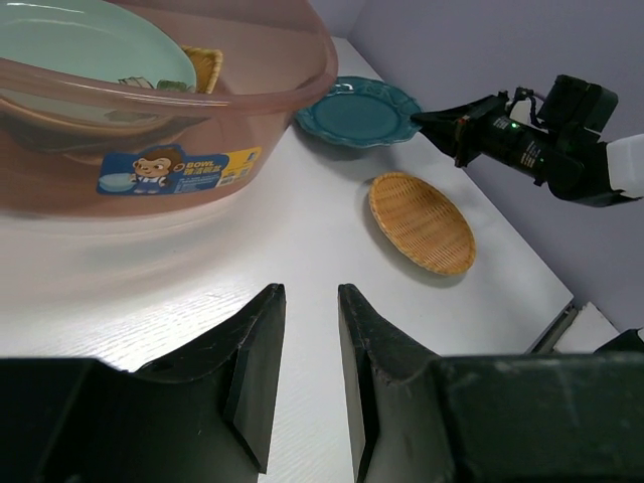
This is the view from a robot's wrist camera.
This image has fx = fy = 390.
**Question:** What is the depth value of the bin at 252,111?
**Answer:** The estimated depth of the bin at 252,111 from the camera is 0.287 m.

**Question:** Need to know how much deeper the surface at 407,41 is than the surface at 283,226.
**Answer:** From the camera, the surface at 407,41 is more distant than the surface at 283,226 by 0.344 m.

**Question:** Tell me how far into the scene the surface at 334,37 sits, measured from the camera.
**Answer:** Measured from the camera, the surface at 334,37 is 0.850 m away.

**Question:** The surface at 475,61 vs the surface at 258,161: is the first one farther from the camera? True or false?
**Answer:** True.

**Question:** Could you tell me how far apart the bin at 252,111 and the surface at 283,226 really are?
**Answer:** The distance from the bin at 252,111 to the surface at 283,226 is 0.178 m.

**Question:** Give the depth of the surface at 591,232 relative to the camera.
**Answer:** The distance between the lens and the surface at 591,232 is 0.645 m.

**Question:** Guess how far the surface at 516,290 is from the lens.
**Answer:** The depth of the surface at 516,290 is 0.597 m.

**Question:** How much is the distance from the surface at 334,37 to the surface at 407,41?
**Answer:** A straight line from the surface at 334,37 to the surface at 407,41 would be 0.161 m long.

